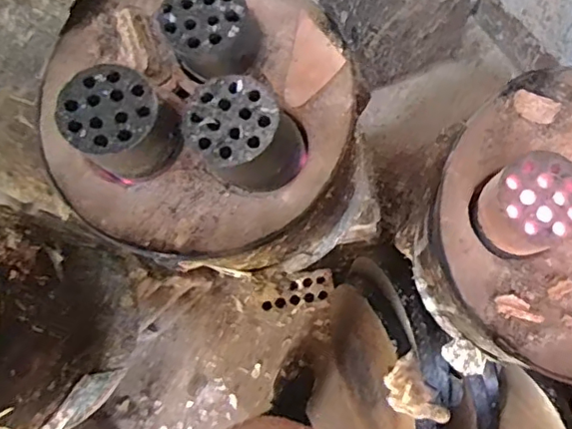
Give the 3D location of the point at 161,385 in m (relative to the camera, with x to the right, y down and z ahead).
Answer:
(-0.287, 0.414, 1.500)

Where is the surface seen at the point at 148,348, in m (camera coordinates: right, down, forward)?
(-0.320, 0.324, 1.503)

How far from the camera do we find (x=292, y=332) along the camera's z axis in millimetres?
1440

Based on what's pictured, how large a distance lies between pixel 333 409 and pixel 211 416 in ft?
0.965

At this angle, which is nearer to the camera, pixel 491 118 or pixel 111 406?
pixel 491 118

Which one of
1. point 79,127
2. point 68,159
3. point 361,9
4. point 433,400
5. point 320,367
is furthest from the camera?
point 320,367

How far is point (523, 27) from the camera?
1.282 metres

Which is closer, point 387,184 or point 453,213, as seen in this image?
point 453,213

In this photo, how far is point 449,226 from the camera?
2.079 feet

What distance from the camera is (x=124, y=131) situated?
0.609 meters

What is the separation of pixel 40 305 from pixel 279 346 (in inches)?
28.72

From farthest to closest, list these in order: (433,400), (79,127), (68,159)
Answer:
(433,400)
(68,159)
(79,127)

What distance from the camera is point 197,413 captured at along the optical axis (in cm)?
146.4

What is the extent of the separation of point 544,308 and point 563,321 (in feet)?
0.090

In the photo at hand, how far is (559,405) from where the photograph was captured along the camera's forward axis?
97.5cm

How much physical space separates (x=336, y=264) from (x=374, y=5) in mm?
619

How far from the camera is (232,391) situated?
1.452m

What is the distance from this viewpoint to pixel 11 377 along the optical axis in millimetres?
811

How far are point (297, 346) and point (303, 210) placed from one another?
2.810 ft

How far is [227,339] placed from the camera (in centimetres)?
147.5

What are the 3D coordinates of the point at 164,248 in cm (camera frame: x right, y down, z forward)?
(-12.7, 3.6, 66.5)

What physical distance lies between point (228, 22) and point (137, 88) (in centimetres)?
11.8

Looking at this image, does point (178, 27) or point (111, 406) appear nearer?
point (178, 27)
